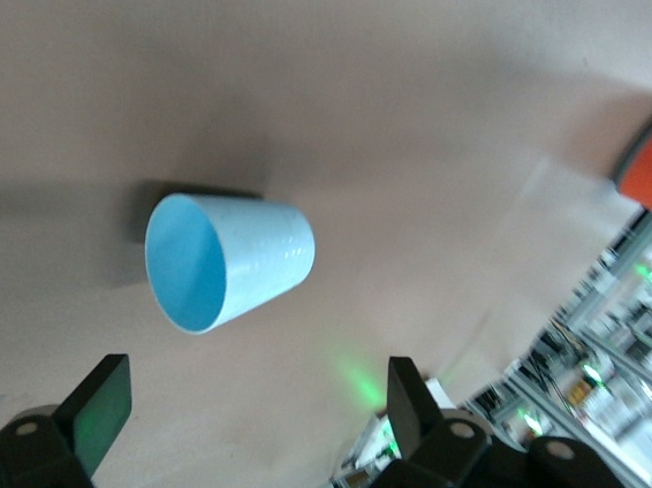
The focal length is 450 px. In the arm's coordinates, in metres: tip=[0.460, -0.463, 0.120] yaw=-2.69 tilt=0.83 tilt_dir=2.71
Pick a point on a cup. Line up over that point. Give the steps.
Cup: pixel (228, 260)
Where the gripper would land: (131, 208)
Gap right in the picture ~ 0.026 m
Gap up in the picture ~ -0.005 m
Picture right, in the arm's axes = (cos(yaw), sin(yaw)) = (cos(-2.69), sin(-2.69)) = (-0.900, -0.436)
Picture up, in the arm's axes = (-sin(yaw), cos(yaw)) = (0.436, -0.900)
Move = gap right * picture right + gap up * picture up = 0.026 * (-0.900, -0.436) + (-0.005) * (0.436, -0.900) = (-0.026, -0.007) m
New position = tip + move = (0.460, -0.463) + (-0.026, -0.007) = (0.434, -0.470) m
Length of the move = sqrt((-0.026)**2 + (-0.007)**2) = 0.027 m
Already lined up (within 0.02 m)? 0.027 >= 0.02, so no
